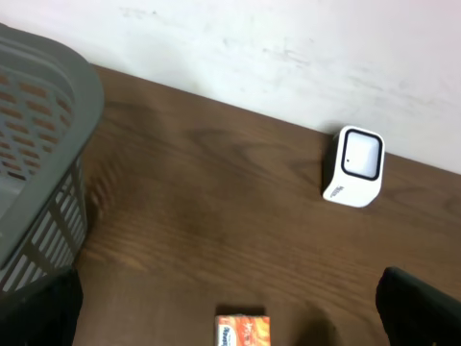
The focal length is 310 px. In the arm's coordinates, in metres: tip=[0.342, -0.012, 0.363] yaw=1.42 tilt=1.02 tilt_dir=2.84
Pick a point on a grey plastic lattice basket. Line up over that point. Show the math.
Grey plastic lattice basket: pixel (4, 135)
Where the gripper would land: (158, 343)
Gap right in the image: about -0.210 m
Gap up in the image: about 0.203 m
Image right, in the arm's axes = (cos(yaw), sin(yaw)) = (cos(1.42), sin(1.42)) = (0.150, 0.989)
Image up, in the arm's axes = (-sin(yaw), cos(yaw)) = (-0.989, 0.150)
Move = gap right * image right + gap up * image up = -0.210 * (0.150, 0.989) + 0.203 * (-0.989, 0.150) = (-0.232, -0.177) m
Goal = tip + move = (0.342, -0.012) + (-0.232, -0.177) = (0.110, -0.189) m
Distance to move = sqrt((-0.232)^2 + (-0.177)^2) = 0.292 m
Already lined up (within 0.02 m)? 0.292 >= 0.02, so no
